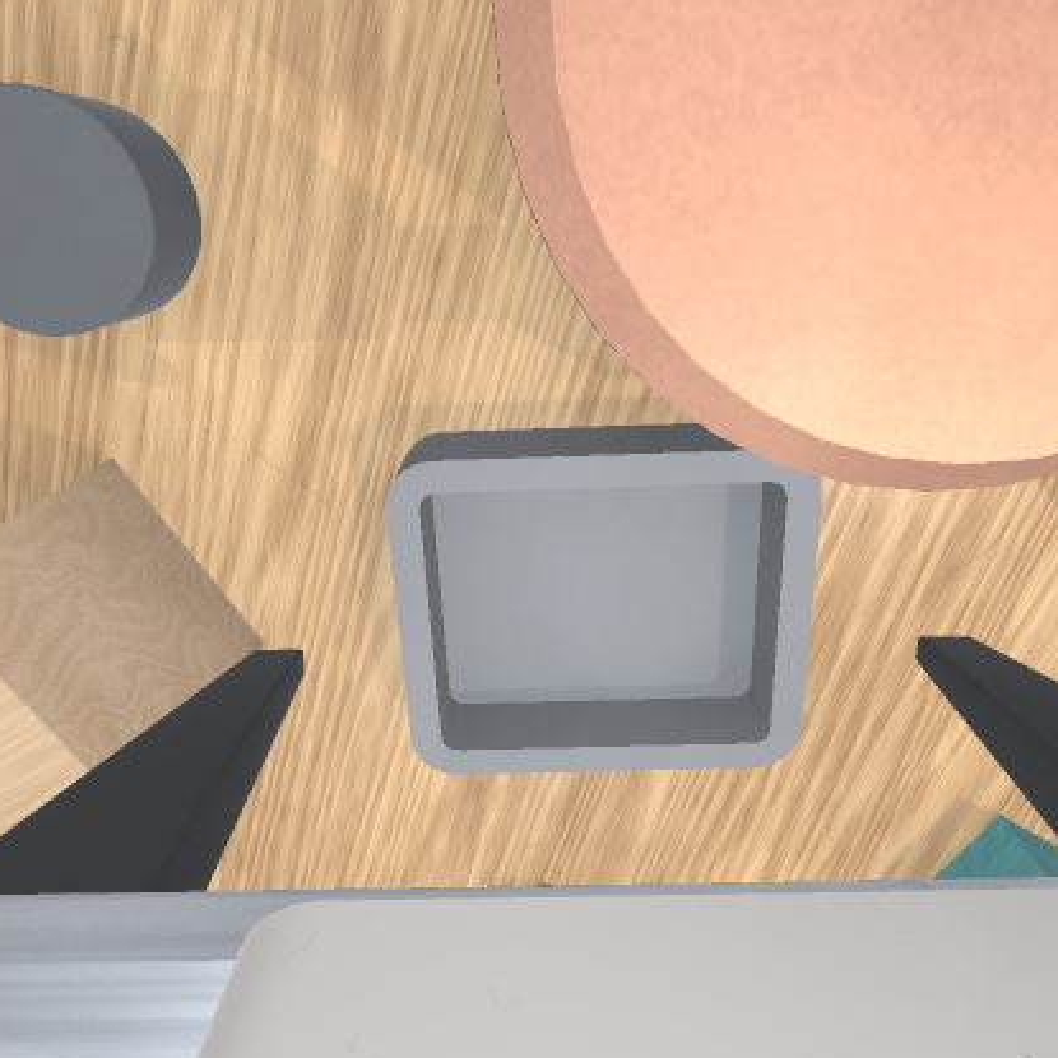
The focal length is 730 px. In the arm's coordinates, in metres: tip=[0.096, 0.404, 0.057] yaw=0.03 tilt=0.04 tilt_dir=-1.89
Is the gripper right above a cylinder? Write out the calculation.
Cylinder: pixel (52, 207)
Spot straight below the gripper: (582, 476)
Gap right in the image ≈ -0.101 m
Gap up in the image ≈ 0.064 m
Image right, in the arm's axes = (cos(yaw), sin(yaw)) = (cos(0.03), sin(0.03)) = (1.000, 0.030)
Image up, in the arm's axes = (-sin(yaw), cos(yaw)) = (-0.030, 1.000)
Move = gap right × image right + gap up × image up = -0.101 × (1.000, 0.030) + 0.064 × (-0.030, 1.000) = (-0.103, 0.061) m
New position = tip + move = (0.096, 0.404) + (-0.103, 0.061) = (-0.007, 0.465) m
Distance to move = √((-0.103)² + 0.061²) = 0.120 m
Lined up (within 0.02 m)? 0.120 ≥ 0.02, so no
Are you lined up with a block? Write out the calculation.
Block: pixel (3, 681)
Spot straight below the gripper: (582, 476)
Gap right in the image ≈ -0.102 m
Gap up in the image ≈ -0.013 m
Image right, in the arm's axes = (cos(yaw), sin(yaw)) = (cos(0.03), sin(0.03)) = (1.000, 0.030)
Image up, in the arm's axes = (-sin(yaw), cos(yaw)) = (-0.030, 1.000)
Move = gap right × image right + gap up × image up = -0.102 × (1.000, 0.030) + (-0.013) × (-0.030, 1.000) = (-0.102, -0.016) m
New position = tip + move = (0.096, 0.404) + (-0.102, -0.016) = (-0.006, 0.388) m
Distance to move = √((-0.102)² + (-0.016)²) = 0.103 m
Lined up (within 0.02 m)? 0.103 ≥ 0.02, so no
